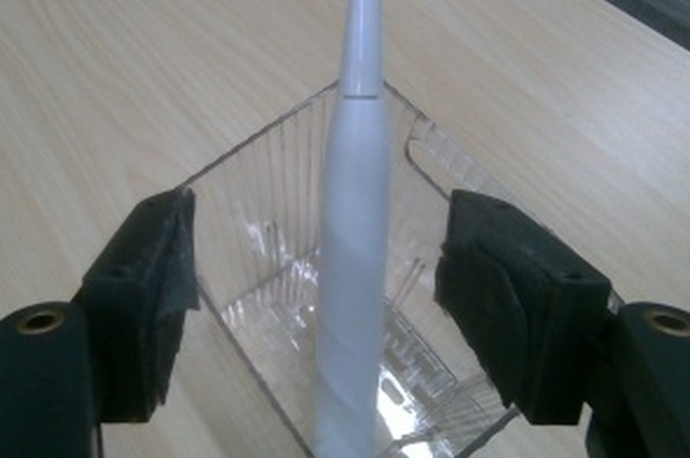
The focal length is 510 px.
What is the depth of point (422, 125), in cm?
16.7
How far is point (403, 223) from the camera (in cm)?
20.2
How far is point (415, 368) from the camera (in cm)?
23.5
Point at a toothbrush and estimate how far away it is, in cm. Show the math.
Location: (352, 262)
Opposite edges: (323, 190), (388, 193)
Size in the image = sqrt((388 - 323)^2 + (193 - 190)^2) = 65 px
Real size: about 2.1 cm
Depth = focal length * real size / size in the image = 510 * 2.1 / 65 = 16.5 cm
